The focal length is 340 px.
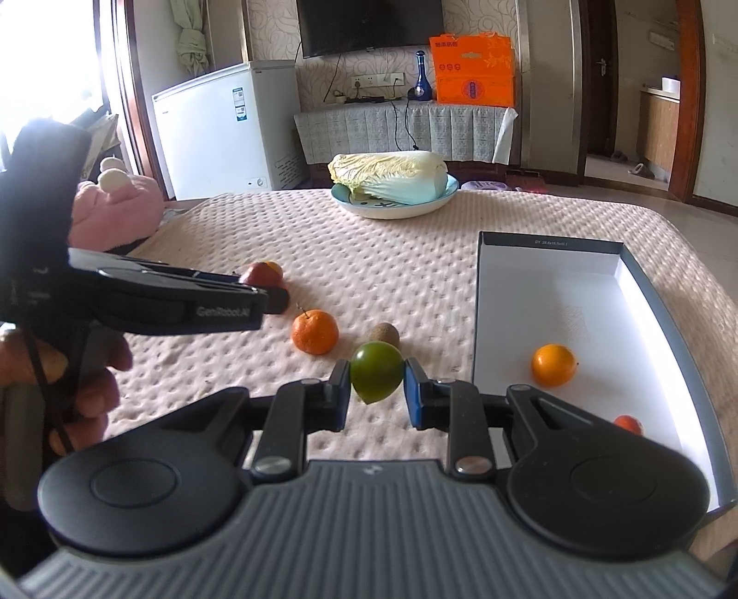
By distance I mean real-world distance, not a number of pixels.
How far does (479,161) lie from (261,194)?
53.61 inches

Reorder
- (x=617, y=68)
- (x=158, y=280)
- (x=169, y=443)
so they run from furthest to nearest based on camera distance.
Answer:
(x=617, y=68), (x=158, y=280), (x=169, y=443)

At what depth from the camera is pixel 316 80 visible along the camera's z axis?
200.7 cm

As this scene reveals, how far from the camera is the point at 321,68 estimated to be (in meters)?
1.952

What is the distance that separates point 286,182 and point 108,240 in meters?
1.646

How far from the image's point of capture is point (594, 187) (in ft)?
6.376

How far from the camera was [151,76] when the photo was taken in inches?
66.17

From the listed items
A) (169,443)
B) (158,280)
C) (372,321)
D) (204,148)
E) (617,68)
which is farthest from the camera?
(617,68)

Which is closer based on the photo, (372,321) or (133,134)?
(372,321)

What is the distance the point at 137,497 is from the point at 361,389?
10.4cm

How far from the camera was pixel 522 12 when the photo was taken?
1402 millimetres

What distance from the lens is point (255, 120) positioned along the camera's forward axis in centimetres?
162.9

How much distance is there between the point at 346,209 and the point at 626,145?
351.5 centimetres

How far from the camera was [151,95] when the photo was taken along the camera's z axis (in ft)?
5.691

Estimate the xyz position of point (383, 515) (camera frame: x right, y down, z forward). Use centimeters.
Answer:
(0.2, 3.6, 4.4)

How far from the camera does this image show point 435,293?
338mm

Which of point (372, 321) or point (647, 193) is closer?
point (372, 321)

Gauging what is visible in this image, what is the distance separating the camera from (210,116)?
1657 millimetres

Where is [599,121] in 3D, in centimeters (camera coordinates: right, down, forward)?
(218.9, -156.8, 252.8)

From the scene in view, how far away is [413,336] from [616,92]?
11.667 feet

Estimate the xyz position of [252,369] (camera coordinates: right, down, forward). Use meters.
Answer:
(-0.103, 0.074, 0.273)

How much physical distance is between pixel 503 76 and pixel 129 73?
7.558ft

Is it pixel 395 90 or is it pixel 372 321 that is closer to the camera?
pixel 372 321
